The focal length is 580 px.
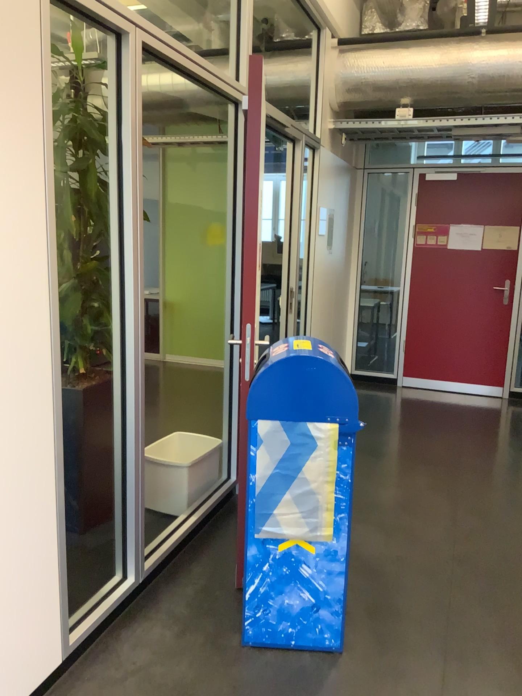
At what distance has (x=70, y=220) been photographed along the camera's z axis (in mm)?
2818

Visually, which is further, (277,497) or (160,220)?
(160,220)

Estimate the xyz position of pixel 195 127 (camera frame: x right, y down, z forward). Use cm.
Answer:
(-32, -106, 289)

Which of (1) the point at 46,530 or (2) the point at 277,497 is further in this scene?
(2) the point at 277,497

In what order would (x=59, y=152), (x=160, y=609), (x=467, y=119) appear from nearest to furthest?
(x=160, y=609), (x=59, y=152), (x=467, y=119)

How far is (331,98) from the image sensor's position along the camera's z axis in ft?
14.5

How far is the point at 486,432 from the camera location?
177 inches

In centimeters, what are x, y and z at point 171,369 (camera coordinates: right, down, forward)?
(-45, 15, 296)

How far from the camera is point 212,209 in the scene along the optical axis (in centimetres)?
299

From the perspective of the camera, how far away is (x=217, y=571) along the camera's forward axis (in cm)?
253

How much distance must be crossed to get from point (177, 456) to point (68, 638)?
932mm

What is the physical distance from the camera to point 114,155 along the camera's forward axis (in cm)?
249

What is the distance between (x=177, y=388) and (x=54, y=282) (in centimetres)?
145

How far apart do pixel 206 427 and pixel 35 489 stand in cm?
155

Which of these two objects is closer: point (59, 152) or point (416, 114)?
point (59, 152)

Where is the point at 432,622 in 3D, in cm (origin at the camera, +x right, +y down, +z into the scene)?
(67, 109, 225)

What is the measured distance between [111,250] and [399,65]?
2845 mm

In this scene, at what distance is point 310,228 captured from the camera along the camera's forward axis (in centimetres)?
447

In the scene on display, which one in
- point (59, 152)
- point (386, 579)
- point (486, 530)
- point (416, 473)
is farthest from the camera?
point (416, 473)

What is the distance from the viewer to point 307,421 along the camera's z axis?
6.33 ft

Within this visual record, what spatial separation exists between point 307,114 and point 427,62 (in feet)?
2.99

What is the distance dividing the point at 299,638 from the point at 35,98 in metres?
1.92

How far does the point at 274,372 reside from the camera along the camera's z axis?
1.92 metres
